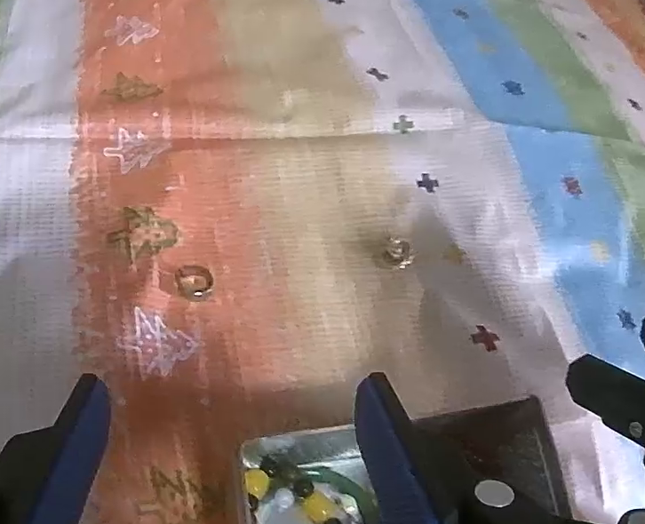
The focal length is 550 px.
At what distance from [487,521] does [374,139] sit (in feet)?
1.092

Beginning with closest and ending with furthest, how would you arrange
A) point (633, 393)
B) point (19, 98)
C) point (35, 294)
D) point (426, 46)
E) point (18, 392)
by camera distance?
1. point (633, 393)
2. point (18, 392)
3. point (35, 294)
4. point (19, 98)
5. point (426, 46)

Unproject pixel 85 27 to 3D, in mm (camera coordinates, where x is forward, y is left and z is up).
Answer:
(384, 187, 193)

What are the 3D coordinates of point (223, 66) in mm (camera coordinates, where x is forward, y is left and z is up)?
(394, 72, 150)

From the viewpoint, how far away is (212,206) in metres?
0.325

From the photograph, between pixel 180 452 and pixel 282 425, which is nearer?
pixel 180 452

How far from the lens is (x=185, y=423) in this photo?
0.254 meters

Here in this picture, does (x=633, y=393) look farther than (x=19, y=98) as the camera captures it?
No

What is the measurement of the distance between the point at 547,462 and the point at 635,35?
2.312 feet

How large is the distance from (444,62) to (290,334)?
30.3 cm

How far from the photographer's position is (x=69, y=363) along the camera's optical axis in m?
0.248

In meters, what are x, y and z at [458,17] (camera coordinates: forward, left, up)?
(0.520, -0.151, 0.252)

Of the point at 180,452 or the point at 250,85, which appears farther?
the point at 250,85

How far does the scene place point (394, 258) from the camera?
0.339 meters

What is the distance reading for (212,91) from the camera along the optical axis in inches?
14.83

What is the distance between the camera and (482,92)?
0.453 meters

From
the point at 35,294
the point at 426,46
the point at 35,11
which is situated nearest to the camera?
the point at 35,294

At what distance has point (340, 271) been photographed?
1.070 ft

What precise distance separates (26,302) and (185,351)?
0.297 feet

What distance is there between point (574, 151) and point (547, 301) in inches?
6.69

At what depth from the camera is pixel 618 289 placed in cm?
38.0

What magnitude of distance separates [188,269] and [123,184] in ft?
0.236

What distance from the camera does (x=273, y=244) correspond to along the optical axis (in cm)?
32.3
